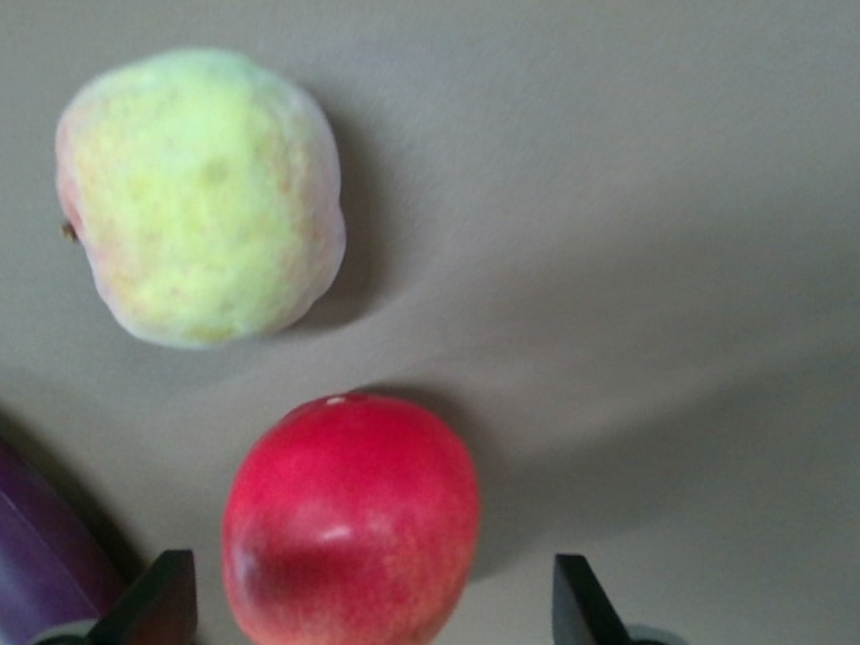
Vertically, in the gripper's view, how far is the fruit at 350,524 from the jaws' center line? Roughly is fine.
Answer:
Up 15 millimeters
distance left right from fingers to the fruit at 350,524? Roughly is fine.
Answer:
Left 7 millimeters
